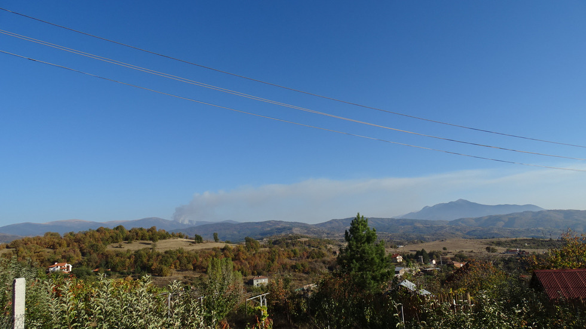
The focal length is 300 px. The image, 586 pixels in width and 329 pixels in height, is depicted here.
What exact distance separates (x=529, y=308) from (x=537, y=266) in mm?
15895

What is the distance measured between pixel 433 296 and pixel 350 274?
30.5ft

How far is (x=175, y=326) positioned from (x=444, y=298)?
680 cm

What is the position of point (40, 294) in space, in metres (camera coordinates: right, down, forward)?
(-4.49, 2.31, 5.35)

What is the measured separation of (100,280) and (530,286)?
16.9 meters

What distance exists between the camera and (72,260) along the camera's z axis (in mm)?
43812

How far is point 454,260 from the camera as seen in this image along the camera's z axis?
59.5m

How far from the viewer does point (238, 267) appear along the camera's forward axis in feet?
167

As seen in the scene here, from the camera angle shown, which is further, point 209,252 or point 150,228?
point 150,228

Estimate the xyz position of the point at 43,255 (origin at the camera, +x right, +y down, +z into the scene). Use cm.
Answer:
(-3544, 1290, 4259)

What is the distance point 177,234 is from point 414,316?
76534 millimetres

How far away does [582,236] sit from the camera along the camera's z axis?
18.4m

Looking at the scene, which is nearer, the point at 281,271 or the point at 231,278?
the point at 231,278

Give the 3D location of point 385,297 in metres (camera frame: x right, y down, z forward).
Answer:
(3.05, 4.35, 9.84)

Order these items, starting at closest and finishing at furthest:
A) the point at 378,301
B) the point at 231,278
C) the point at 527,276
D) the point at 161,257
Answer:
the point at 378,301, the point at 527,276, the point at 231,278, the point at 161,257

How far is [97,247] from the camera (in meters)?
51.0

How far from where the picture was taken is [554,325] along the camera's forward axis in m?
5.98

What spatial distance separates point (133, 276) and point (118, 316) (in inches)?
1694

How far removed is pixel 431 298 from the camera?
7.30 meters

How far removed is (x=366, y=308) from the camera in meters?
9.06

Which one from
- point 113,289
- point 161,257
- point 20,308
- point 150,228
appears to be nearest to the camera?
point 20,308

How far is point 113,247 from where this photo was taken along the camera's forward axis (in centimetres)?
5500

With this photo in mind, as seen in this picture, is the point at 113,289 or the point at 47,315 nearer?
the point at 47,315
